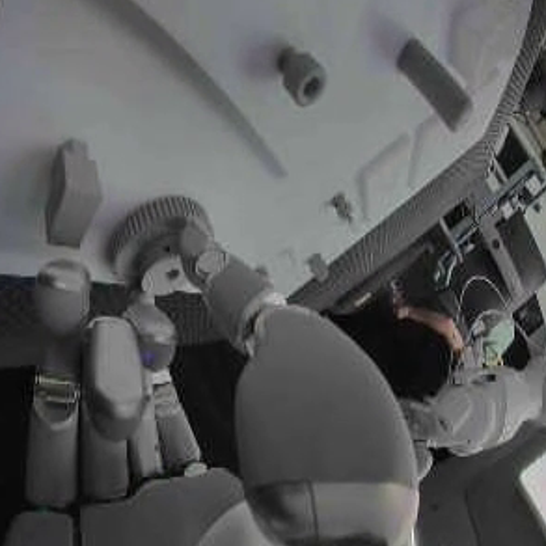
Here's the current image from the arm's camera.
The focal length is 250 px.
the surface at <174, 278> distance from viewpoint (centimeters) = 13.1
toothed gear in view = Yes.
the short peg at <304, 77> distance from lens (centimeters) = 7.4
